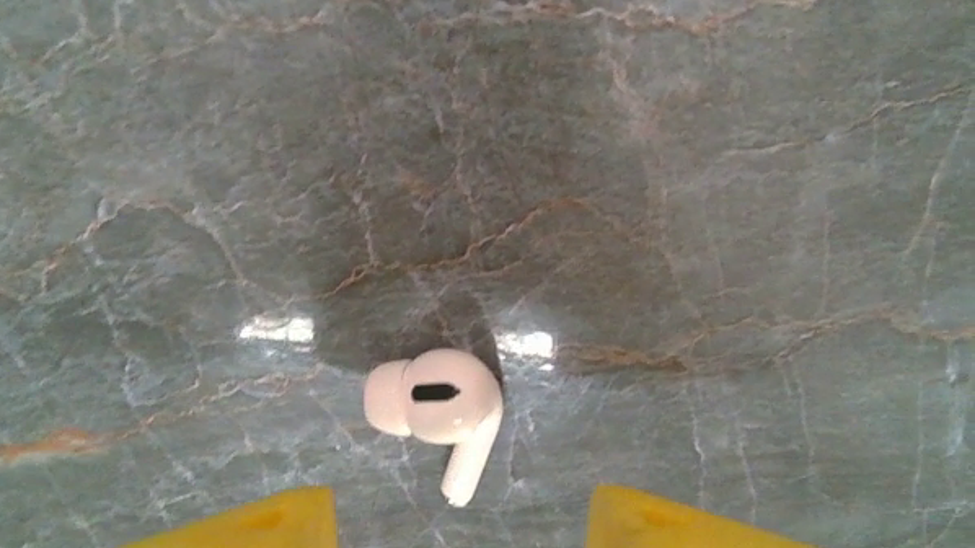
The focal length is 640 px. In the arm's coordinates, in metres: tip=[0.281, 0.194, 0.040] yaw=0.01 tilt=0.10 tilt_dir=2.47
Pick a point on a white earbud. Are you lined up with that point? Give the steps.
White earbud: at (437, 398)
Where the gripper would land: (469, 447)
Error right in the picture ≈ -0.005 m
Error up in the picture ≈ 0.011 m
Picture right, in the arm's axes = (cos(yaw), sin(yaw)) = (cos(0.01), sin(0.01)) = (1.000, 0.010)
Picture up, in the arm's axes = (-sin(yaw), cos(yaw)) = (-0.010, 1.000)
Move = error right × picture right + error up × picture up = -0.005 × (1.000, 0.010) + 0.011 × (-0.010, 1.000) = (-0.005, 0.011) m
New position = tip + move = (0.281, 0.194) + (-0.005, 0.011) = (0.276, 0.205) m
Length of the move = √((-0.005)² + 0.011²) = 0.012 m
Lined up (within 0.02 m)? 0.012 < 0.02, so yes
